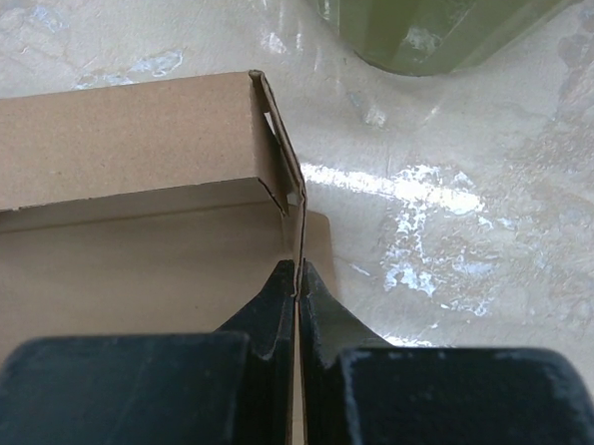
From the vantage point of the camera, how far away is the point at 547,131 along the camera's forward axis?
0.731 ft

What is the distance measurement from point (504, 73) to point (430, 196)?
0.271ft

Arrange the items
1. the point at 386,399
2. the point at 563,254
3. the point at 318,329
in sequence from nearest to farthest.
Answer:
the point at 386,399, the point at 318,329, the point at 563,254

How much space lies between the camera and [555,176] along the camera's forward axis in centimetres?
22.3

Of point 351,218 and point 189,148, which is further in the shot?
point 351,218

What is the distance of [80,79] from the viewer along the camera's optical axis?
0.778ft

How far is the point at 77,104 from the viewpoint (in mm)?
99

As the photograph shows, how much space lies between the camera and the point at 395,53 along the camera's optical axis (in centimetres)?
17.8

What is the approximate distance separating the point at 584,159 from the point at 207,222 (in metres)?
0.222

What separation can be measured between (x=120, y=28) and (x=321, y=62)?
12.4 cm

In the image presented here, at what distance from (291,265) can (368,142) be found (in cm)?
11.8

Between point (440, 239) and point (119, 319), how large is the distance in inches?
7.78

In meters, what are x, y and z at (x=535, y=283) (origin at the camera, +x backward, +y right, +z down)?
(-0.225, 0.138, 0.036)

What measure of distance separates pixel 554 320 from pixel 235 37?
25.0 cm

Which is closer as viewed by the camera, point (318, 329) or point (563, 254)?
point (318, 329)

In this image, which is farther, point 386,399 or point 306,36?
point 306,36

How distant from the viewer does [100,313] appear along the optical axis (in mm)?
238

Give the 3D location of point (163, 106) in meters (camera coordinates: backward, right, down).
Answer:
(-0.097, -0.033, -0.029)

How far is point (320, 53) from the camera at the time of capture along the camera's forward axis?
22.9 centimetres

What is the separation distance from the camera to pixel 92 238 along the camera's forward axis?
0.238m

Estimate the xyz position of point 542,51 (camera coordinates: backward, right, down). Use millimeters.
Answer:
(-222, 141, -99)

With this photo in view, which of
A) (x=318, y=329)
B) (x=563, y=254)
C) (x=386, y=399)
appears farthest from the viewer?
(x=563, y=254)

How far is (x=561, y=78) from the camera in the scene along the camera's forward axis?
22.2 centimetres
